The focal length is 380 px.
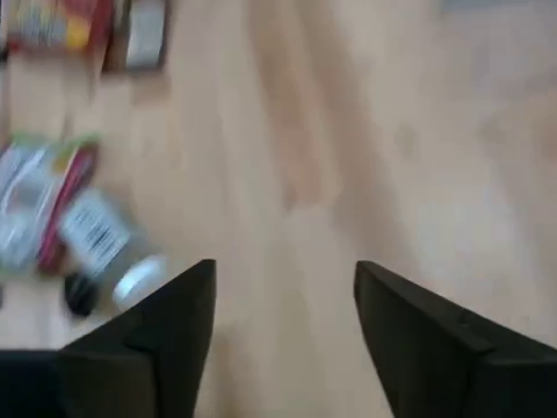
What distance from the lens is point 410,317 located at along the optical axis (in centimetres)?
7.8

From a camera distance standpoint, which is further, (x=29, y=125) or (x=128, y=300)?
(x=29, y=125)

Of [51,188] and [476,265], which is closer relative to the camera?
[476,265]

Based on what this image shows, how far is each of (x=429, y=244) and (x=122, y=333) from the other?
25.1 cm

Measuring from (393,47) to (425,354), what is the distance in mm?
302

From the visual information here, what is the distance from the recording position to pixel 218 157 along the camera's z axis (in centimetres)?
33.4

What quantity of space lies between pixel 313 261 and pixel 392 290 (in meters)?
0.206

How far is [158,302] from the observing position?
74 millimetres

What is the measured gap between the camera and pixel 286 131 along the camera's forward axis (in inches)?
12.75

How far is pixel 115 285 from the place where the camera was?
28.6 cm

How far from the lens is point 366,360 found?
0.867ft

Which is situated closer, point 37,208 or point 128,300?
point 128,300

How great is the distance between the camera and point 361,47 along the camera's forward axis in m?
0.327

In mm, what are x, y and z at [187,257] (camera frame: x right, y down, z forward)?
(-78, 41, 317)

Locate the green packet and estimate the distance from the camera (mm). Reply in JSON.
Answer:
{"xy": [31, 203], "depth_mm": 321}

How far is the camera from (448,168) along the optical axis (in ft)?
0.933

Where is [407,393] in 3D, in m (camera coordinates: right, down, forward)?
(0.027, 0.038, 0.080)

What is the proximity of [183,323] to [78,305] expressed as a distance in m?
0.286
